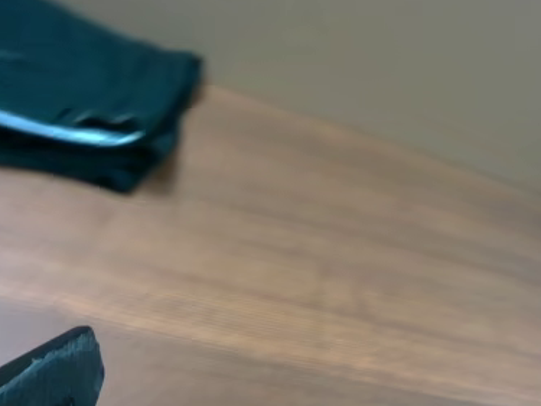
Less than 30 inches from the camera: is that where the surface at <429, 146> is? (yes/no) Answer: Yes
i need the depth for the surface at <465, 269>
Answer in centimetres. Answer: 43.7 centimetres
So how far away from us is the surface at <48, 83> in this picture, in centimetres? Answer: 41.0 centimetres
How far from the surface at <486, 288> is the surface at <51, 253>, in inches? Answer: 14.2 inches
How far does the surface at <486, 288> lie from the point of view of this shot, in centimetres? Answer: 42.3 centimetres
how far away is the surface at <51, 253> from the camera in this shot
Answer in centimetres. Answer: 31.4 centimetres
